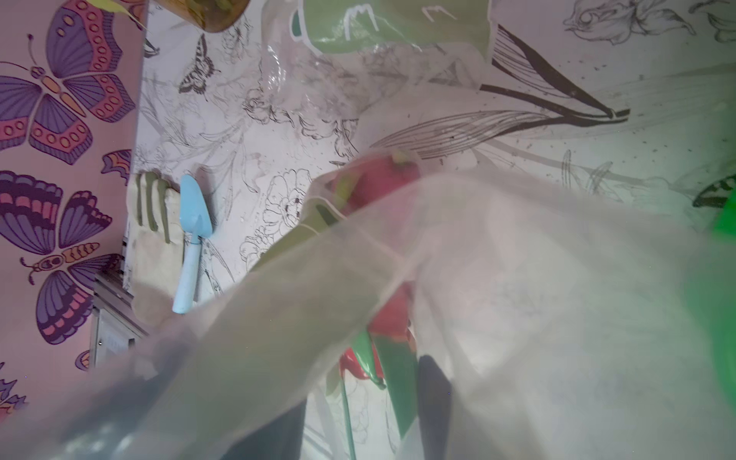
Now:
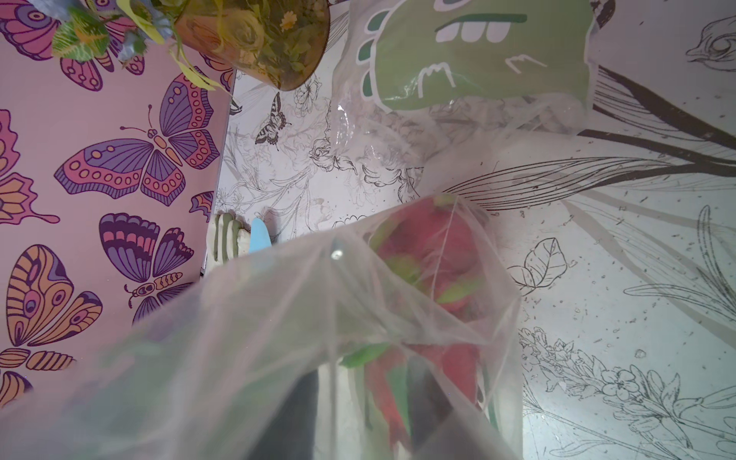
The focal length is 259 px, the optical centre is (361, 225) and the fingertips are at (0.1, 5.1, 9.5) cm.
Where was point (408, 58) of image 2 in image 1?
out of view
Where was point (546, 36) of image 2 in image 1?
out of view
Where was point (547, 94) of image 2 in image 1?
[454, 43]
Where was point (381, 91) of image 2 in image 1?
[310, 32]
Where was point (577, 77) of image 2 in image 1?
[480, 31]
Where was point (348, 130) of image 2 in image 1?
[279, 76]
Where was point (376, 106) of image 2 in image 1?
[307, 50]
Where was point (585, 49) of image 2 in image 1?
[488, 7]
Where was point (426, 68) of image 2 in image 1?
[351, 8]
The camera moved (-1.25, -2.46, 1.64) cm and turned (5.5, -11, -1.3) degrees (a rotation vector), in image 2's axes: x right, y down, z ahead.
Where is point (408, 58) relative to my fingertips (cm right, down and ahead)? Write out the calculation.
Match in image 1: out of view, so can't triangulate
Depth ≈ 19.3 cm
Right of the camera ≈ 3.5 cm
Down from the camera ≈ -11.7 cm
Offset = (right, down, depth) − fingertips = (3.5, -11.7, 19.3) − (0.1, 5.1, 9.5) = (3.4, -16.8, 9.8) cm
Between the fingers? no
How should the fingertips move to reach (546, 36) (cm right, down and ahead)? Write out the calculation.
Match in image 1: out of view, so can't triangulate
Depth ≈ 17.0 cm
Right of the camera ≈ 12.2 cm
Down from the camera ≈ -11.6 cm
Offset = (right, down, depth) − fingertips = (12.2, -11.6, 17.0) − (0.1, 5.1, 9.5) = (12.1, -16.7, 7.5) cm
Between the fingers? no
